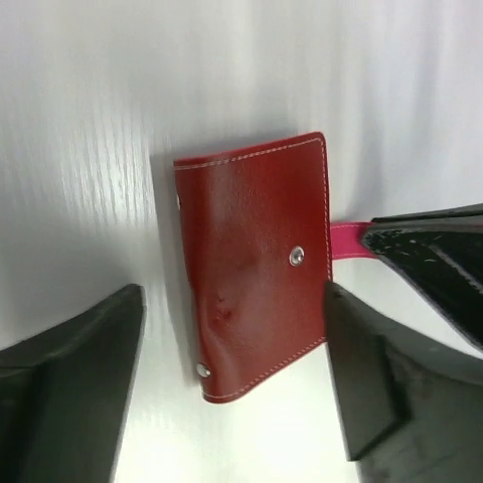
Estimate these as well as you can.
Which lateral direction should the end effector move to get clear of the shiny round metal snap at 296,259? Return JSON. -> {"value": "left"}
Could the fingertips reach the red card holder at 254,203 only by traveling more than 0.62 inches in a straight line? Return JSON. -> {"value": true}
